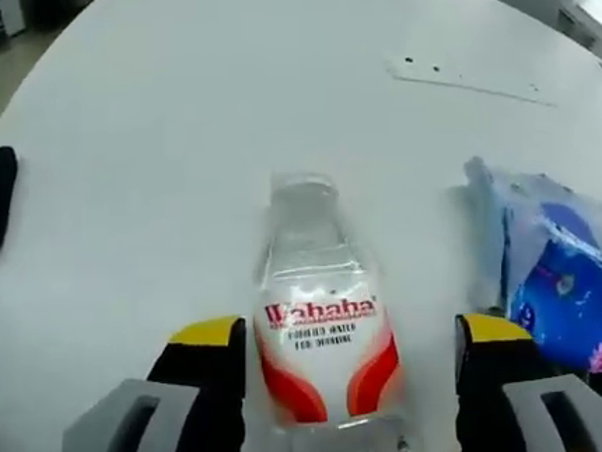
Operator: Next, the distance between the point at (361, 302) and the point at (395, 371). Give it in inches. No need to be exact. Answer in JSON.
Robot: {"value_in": 1}
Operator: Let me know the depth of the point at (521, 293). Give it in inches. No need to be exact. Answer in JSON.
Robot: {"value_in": 5}
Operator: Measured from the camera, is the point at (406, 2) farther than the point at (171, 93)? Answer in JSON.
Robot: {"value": true}
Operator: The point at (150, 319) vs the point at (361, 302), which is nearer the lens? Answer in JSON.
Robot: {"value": "point at (361, 302)"}
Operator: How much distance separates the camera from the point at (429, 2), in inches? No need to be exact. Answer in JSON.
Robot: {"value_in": 16}
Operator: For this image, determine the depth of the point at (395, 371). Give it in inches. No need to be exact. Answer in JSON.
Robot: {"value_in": 3}
